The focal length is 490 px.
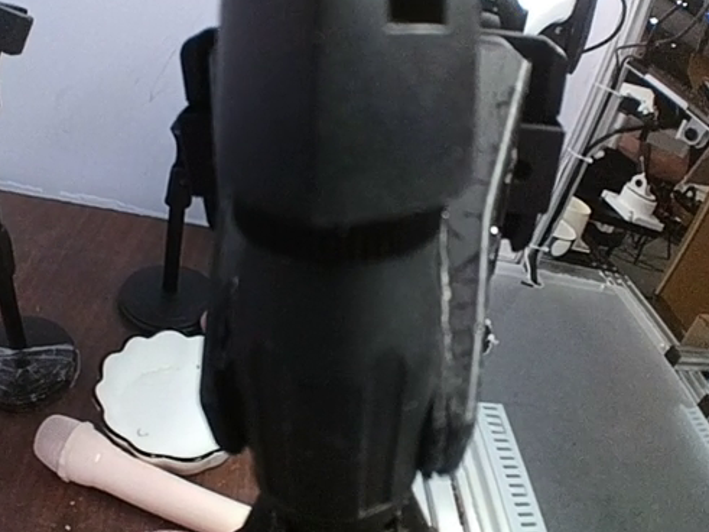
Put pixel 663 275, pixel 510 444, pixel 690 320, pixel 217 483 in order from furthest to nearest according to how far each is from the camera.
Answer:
1. pixel 663 275
2. pixel 690 320
3. pixel 510 444
4. pixel 217 483

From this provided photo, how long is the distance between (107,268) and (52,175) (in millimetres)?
264

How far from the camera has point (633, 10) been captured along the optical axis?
1.861 ft

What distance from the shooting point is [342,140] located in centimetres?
4.3

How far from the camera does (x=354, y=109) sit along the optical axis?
0.043 metres

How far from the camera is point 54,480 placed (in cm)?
30.4

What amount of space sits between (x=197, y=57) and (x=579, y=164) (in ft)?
2.333

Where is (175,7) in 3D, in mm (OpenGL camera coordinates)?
(-232, 336, -544)

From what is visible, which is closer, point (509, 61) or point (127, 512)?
point (509, 61)

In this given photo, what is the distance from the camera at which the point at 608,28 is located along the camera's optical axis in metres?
0.590

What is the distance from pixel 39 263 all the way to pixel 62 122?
0.248 meters

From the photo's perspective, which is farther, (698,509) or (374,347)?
(698,509)

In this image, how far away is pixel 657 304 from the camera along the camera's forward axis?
265.8 centimetres

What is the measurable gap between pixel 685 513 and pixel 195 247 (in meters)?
0.689

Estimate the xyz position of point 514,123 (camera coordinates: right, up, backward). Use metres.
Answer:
(0.030, 0.026, -0.086)

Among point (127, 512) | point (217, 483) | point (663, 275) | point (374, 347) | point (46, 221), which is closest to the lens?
point (374, 347)

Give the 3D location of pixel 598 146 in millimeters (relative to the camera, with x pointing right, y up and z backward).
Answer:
(381, 181, -678)

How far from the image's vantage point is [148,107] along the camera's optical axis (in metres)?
0.616

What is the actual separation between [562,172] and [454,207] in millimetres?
729

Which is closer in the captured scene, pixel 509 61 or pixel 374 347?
pixel 374 347

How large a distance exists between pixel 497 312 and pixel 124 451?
517 millimetres

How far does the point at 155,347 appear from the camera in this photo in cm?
40.7

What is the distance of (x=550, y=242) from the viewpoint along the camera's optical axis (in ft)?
2.697
